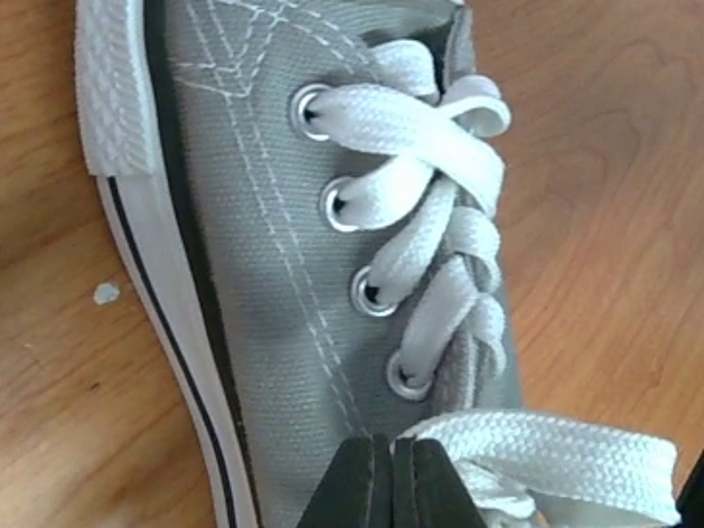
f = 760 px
**Question:** Which of the point at (186, 411) and the point at (332, 261) is at the greater distance from the camera?
**Answer:** The point at (186, 411) is more distant.

**Question:** What depth would a depth sensor at the camera report for the shoe at (270, 191)?
**Answer:** 0.120 metres.

**Question:** Depth to the point at (398, 201), please.
**Answer:** Its depth is about 0.124 metres.

